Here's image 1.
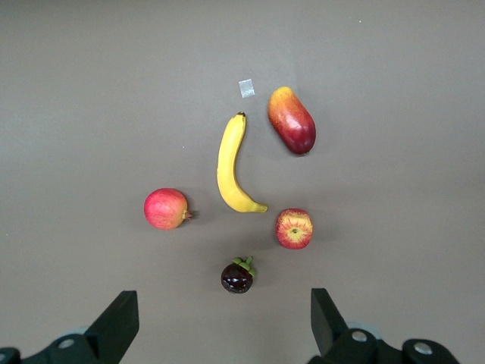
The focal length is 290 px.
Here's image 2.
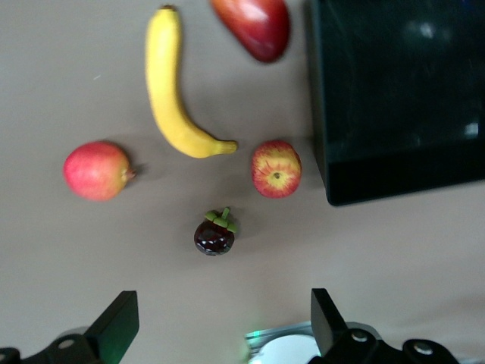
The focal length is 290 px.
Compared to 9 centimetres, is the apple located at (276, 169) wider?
No.
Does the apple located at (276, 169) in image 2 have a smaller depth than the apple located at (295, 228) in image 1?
Yes.
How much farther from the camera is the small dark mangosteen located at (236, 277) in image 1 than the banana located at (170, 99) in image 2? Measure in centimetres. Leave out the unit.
19.5
